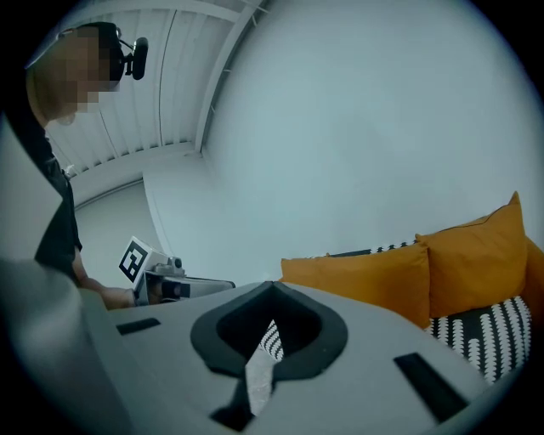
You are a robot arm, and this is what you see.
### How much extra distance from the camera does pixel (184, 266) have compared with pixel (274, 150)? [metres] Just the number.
0.42

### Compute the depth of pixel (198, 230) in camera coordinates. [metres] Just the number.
1.59

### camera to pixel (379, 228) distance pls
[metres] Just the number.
0.58

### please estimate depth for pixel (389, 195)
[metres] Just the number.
0.50

